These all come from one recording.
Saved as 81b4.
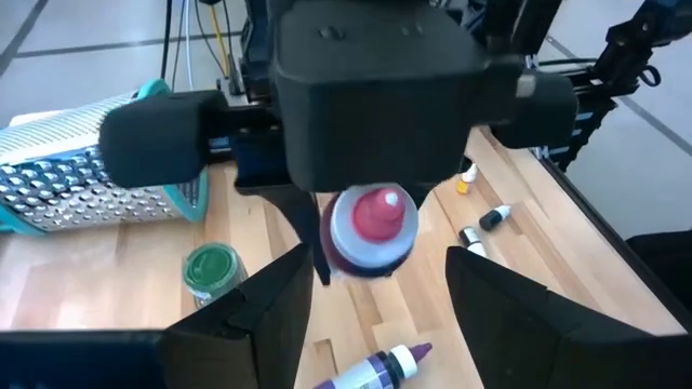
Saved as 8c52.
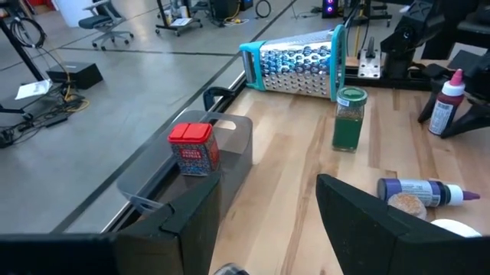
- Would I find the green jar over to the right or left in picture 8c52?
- Right
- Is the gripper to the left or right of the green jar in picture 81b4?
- Right
